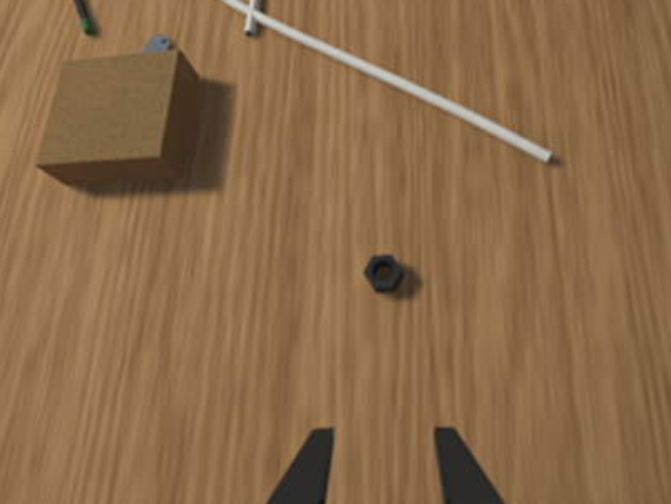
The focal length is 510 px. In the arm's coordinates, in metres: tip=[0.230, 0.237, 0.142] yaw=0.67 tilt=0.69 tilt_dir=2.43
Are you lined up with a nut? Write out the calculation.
Nut: at (380, 263)
Spot straight below the gripper: (412, 439)
Offset right in the image ≈ -0.015 m
Offset up in the image ≈ 0.096 m
Image right, in the arm's axes = (cos(yaw), sin(yaw)) = (cos(0.67), sin(0.67)) = (0.784, 0.621)
Image up, in the arm's axes = (-sin(yaw), cos(yaw)) = (-0.621, 0.784)
Move = offset right × image right + offset up × image up = -0.015 × (0.784, 0.621) + 0.096 × (-0.621, 0.784) = (-0.071, 0.066) m
Target = tip + move = (0.230, 0.237) + (-0.071, 0.066) = (0.159, 0.303) m
Distance to move = √((-0.071)² + 0.066²) = 0.097 m
Lined up (within 0.02 m)? 0.097 ≥ 0.02, so no
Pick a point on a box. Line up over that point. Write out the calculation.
Box: at (121, 119)
Spot straight below the gripper: (412, 439)
Offset right in the image ≈ -0.177 m
Offset up in the image ≈ 0.197 m
Image right, in the arm's axes = (cos(yaw), sin(yaw)) = (cos(0.67), sin(0.67)) = (0.784, 0.621)
Image up, in the arm's axes = (-sin(yaw), cos(yaw)) = (-0.621, 0.784)
Move = offset right × image right + offset up × image up = -0.177 × (0.784, 0.621) + 0.197 × (-0.621, 0.784) = (-0.261, 0.045) m
Target = tip + move = (0.230, 0.237) + (-0.261, 0.045) = (-0.031, 0.282) m
Distance to move = √((-0.261)² + 0.045²) = 0.265 m
Already lined up (within 0.02 m)? 0.265 ≥ 0.02, so no
